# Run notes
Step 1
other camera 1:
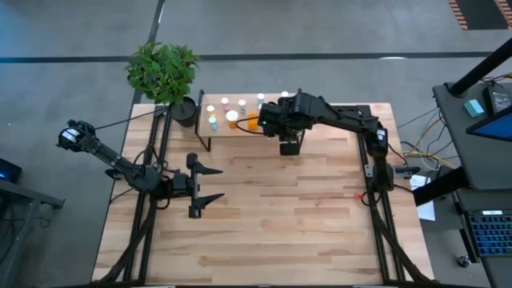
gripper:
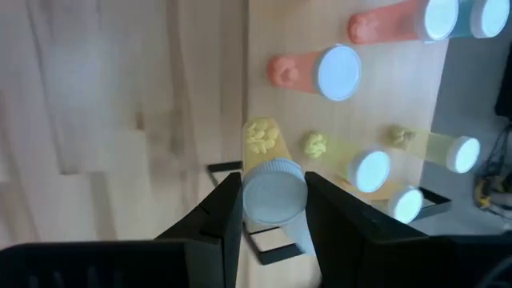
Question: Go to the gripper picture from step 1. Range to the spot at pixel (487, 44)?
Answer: 1.77 metres

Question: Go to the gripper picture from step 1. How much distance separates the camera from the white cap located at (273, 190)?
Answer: 0.10 metres

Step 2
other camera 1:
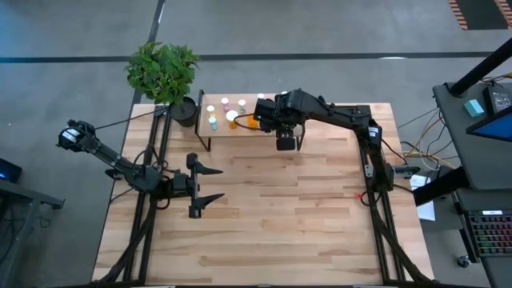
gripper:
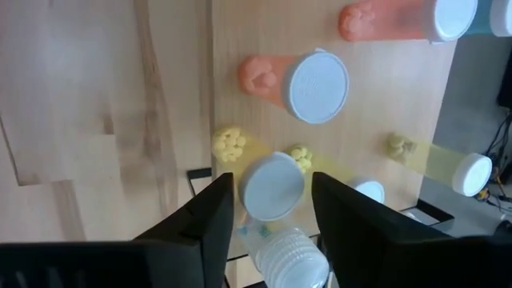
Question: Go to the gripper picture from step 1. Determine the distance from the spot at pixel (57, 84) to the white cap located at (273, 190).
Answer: 0.27 metres

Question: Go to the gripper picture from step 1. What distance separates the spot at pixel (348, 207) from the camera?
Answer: 0.07 metres

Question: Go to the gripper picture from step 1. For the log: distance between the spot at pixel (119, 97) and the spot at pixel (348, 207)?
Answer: 0.27 metres

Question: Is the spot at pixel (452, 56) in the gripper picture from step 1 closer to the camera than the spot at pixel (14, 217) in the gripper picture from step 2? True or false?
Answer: false

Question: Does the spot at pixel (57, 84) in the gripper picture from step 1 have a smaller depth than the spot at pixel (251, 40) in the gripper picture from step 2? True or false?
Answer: false

